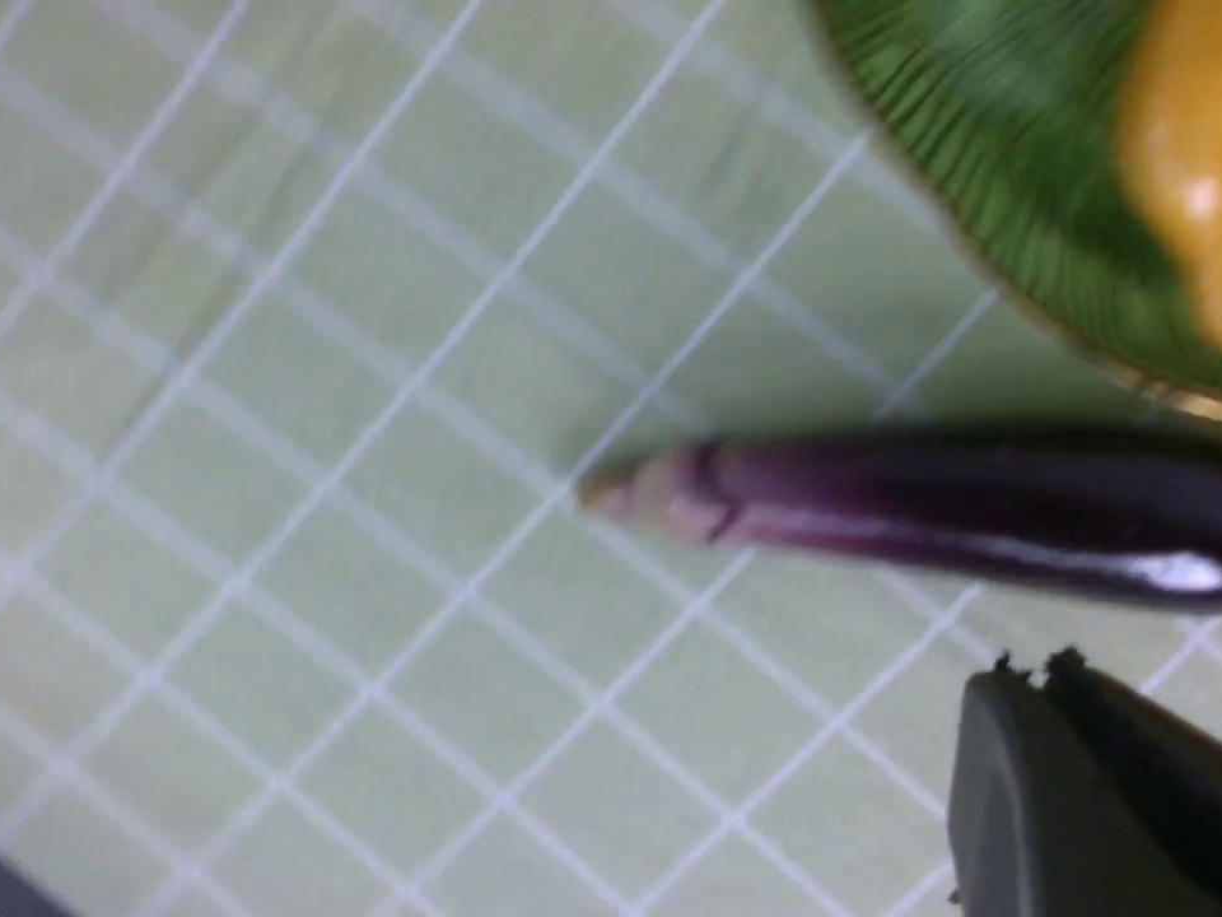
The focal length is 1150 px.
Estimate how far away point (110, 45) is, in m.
0.31
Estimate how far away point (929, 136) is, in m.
0.27
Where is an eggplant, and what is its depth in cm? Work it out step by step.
Position in the image: (990, 517)
Endpoints: (940, 569), (962, 424)
Apparent span = sqrt((962 - 940)^2 + (569 - 424)^2) = 147 px
Actual span ≈ 3.4 cm
Distance from the camera = focal length * actual span / apparent span = 1150 * 3.4 / 147 = 26.6 cm
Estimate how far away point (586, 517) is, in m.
0.31
